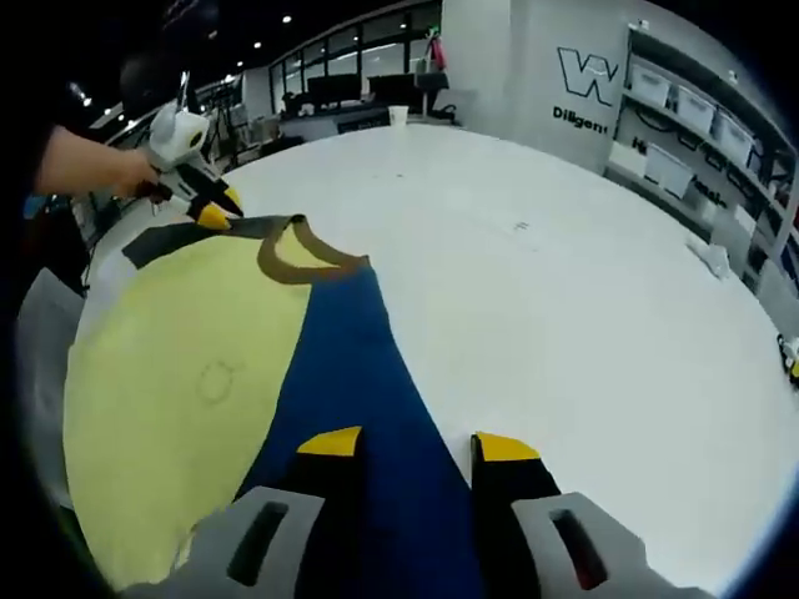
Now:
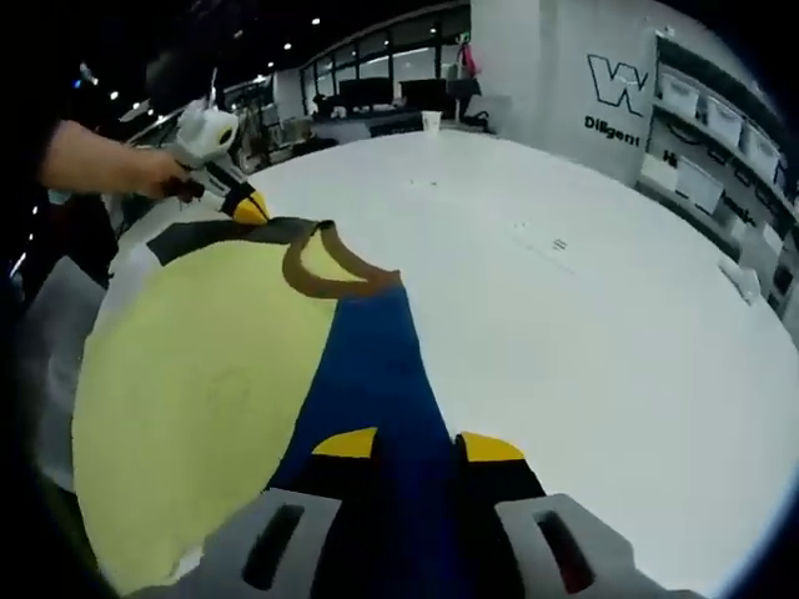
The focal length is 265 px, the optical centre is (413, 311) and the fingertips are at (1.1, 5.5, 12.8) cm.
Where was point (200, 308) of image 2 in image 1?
[180, 305]
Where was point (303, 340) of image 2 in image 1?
[281, 323]
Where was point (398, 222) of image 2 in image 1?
[367, 213]
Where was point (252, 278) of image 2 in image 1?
[228, 271]
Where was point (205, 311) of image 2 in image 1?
[185, 307]
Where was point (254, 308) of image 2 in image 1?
[232, 299]
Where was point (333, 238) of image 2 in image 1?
[305, 231]
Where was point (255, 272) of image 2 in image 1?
[231, 265]
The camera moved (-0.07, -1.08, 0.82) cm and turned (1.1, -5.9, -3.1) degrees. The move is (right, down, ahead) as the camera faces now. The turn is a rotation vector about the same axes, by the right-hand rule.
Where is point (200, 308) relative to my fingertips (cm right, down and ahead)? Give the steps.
Match in image 1: (180, 305)
Lens distortion: too large to triangulate
Depth by eye ≈ 18.5 cm
Right of the camera ≈ -19.6 cm
Down from the camera ≈ -0.3 cm
From the fingertips = (right, down, depth) - fingertips = (-19.6, -0.3, 18.5) - (1.1, 5.5, 12.8) = (-20.7, -5.8, 5.7) cm
Between the fingers? no
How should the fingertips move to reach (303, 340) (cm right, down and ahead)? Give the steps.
Match in image 1: (281, 323)
Lens distortion: small
Corrected for the turn = (281, 323) rotated by (-1.1, 5.9, 3.1) degrees = (313, 321)
Shift in y = 321 - 340 = -19 px
Pixels from centre = 321 - 311 = 10 px
Depth = (focal length * move down - pixels from centre * move ahead) / shift = (265 * (-1.08) - 10 * 0.82) / (-19) = (-286.2 - 8.2) / (-19) = -294.4 / (-19) = 15.5 cm
Right of the camera ≈ -6.9 cm
Down from the camera ≈ 1.8 cm
From the fingertips = (right, down, depth) - fingertips = (-6.9, 1.8, 15.5) - (1.1, 5.5, 12.8) = (-8.0, -3.7, 2.7) cm
Between the fingers? no
